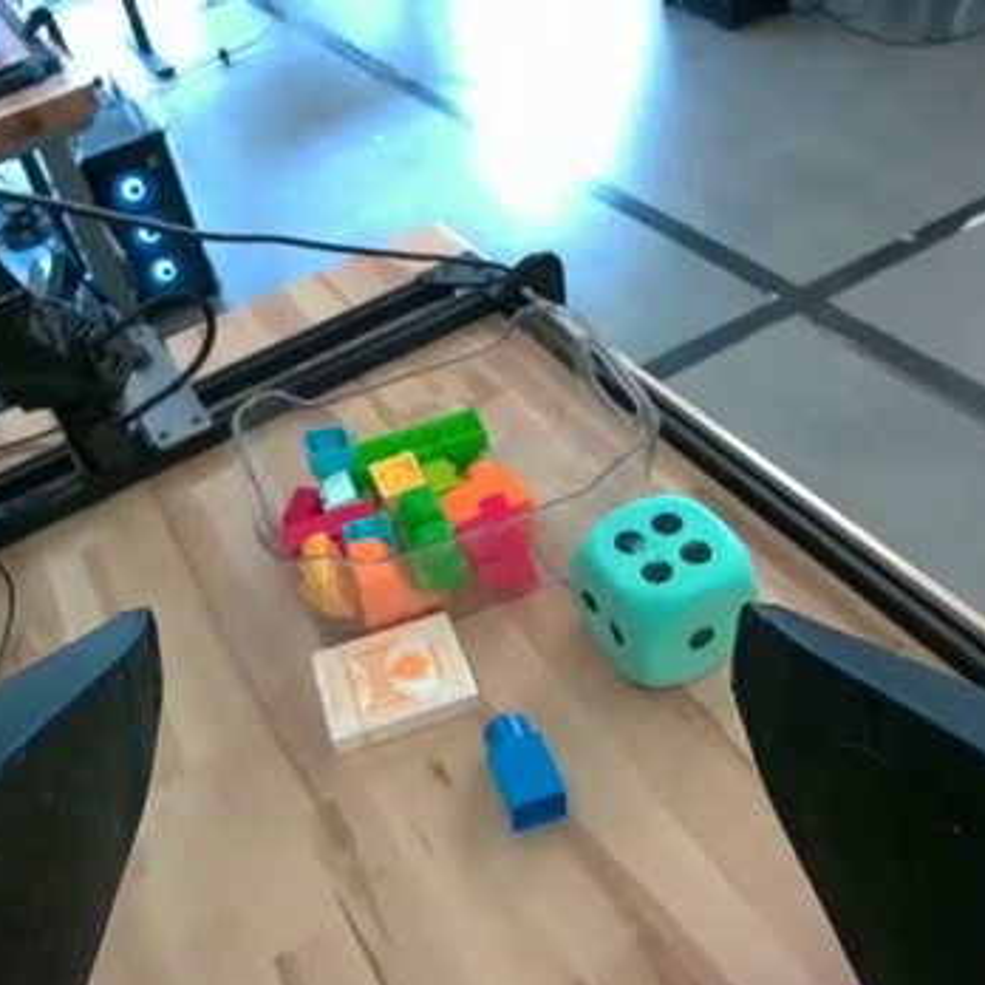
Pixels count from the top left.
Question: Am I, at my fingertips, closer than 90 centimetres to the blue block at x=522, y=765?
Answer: yes

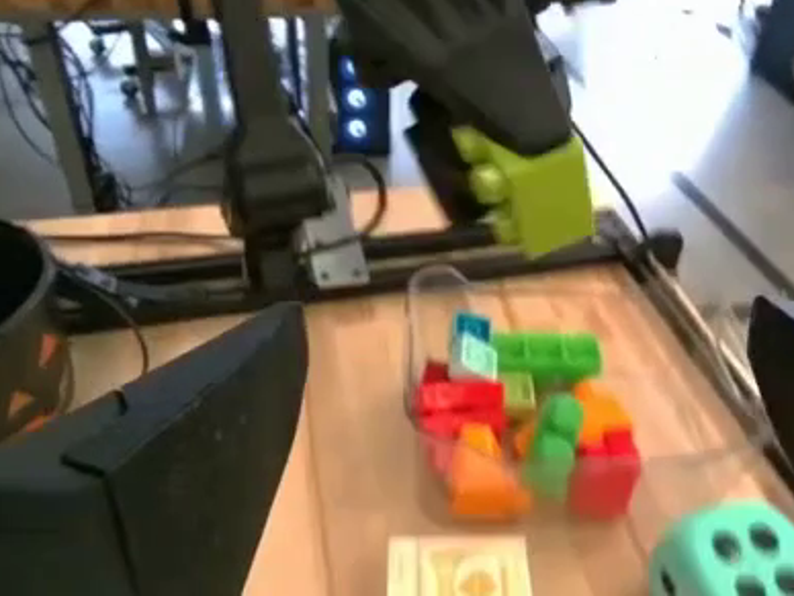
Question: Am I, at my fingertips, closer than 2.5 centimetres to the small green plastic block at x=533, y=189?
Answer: no

